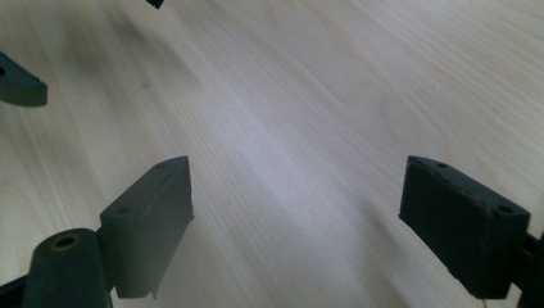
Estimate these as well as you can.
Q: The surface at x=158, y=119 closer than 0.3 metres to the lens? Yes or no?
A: yes
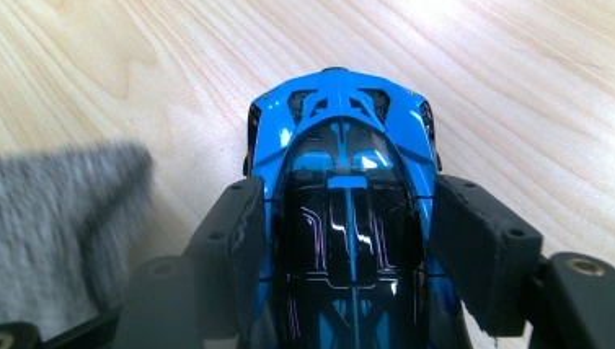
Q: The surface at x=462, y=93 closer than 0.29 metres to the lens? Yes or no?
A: yes
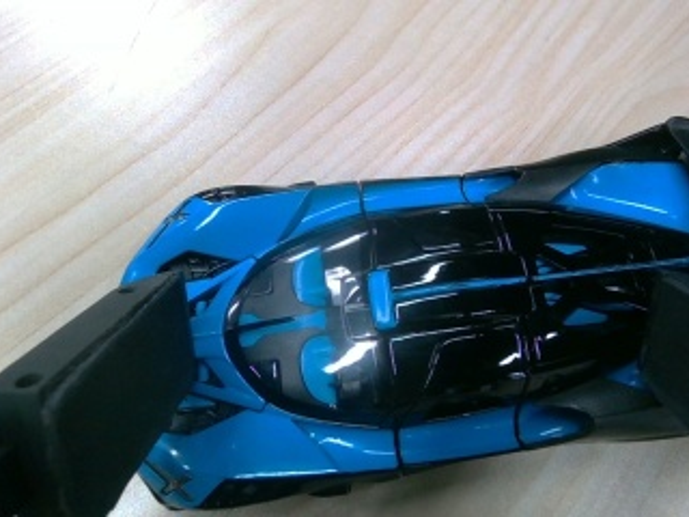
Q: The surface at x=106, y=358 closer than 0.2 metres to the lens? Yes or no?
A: yes
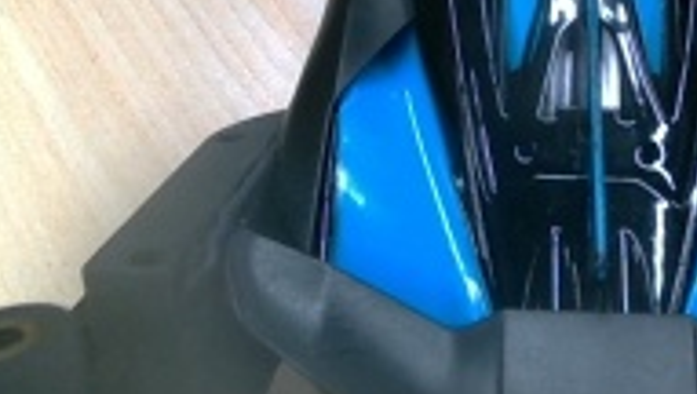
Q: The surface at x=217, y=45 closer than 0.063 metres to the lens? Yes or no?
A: no
